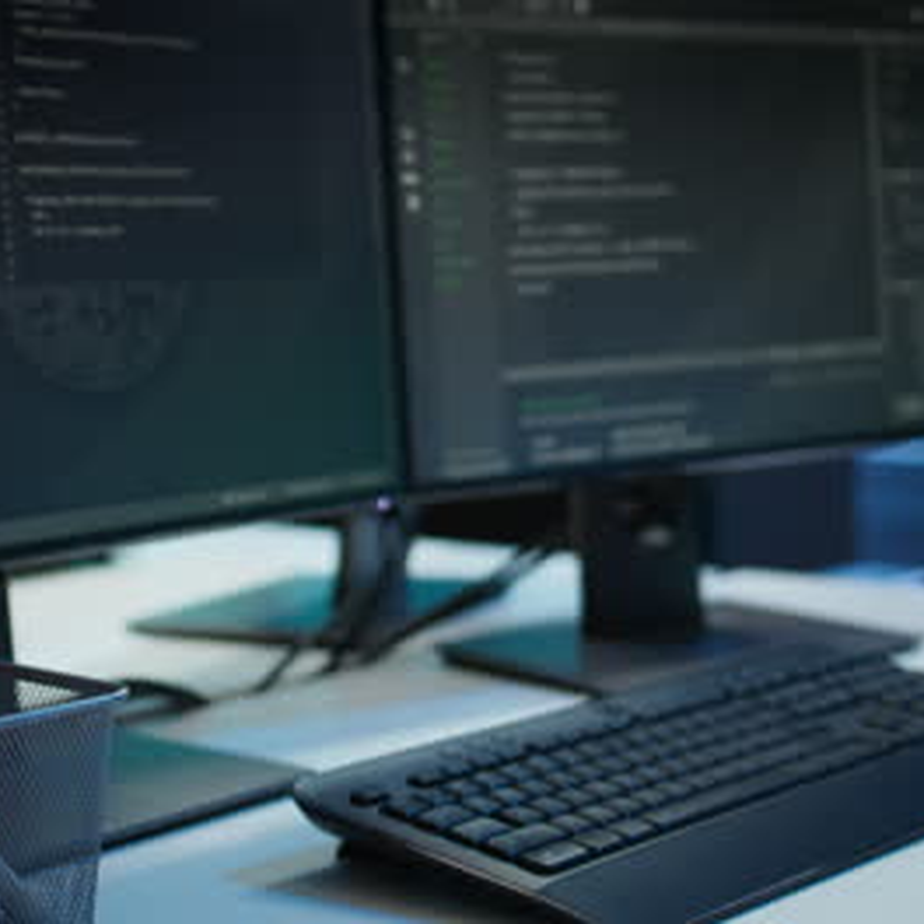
(1) Where along the depth axis is the keyboard key located at 722,799, counting from the camera, in centimeters?
Solution: Depth: 121 centimeters.
